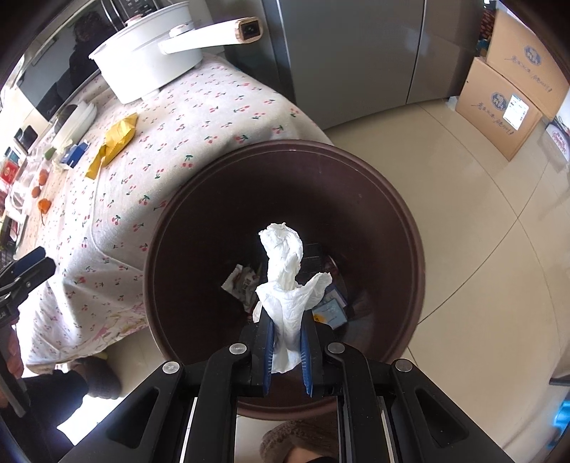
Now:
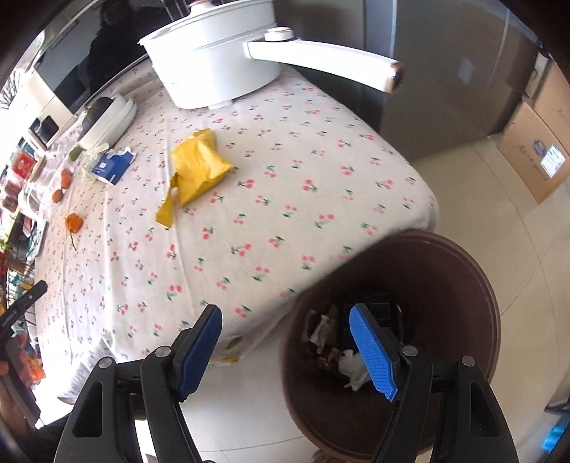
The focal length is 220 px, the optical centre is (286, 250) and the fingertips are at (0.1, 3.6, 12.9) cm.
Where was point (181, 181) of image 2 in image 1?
[108, 149]
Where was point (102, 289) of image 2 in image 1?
[54, 242]
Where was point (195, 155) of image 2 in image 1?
[117, 130]
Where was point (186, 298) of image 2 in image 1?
[90, 221]
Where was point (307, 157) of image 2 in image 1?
[188, 110]
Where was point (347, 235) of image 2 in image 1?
[191, 148]
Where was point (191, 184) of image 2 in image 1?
[111, 149]
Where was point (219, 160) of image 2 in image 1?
[129, 128]
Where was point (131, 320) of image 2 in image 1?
[61, 252]
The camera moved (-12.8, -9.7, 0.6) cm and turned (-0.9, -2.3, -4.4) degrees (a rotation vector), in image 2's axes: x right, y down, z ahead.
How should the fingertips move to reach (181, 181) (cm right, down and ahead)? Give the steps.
Same point in image 1: (108, 149)
Lens distortion: too large to triangulate
Depth ≈ 22.5 cm
Right of the camera ≈ -12.2 cm
Down from the camera ≈ -8.0 cm
From the fingertips = (right, down, depth) - fingertips = (-12.2, -8.0, 22.5) - (0.1, 3.6, 12.9) = (-12.3, -11.6, 9.6) cm
Is that point where the fingertips would close? no
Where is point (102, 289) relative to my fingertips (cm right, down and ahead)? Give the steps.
Same point in image 1: (54, 242)
Lens distortion: too large to triangulate
Depth ≈ 21.8 cm
Right of the camera ≈ -25.1 cm
Down from the camera ≈ 5.2 cm
From the fingertips = (right, down, depth) - fingertips = (-25.1, 5.2, 21.8) - (0.1, 3.6, 12.9) = (-25.2, 1.6, 8.9) cm
Is that point where the fingertips would close? no
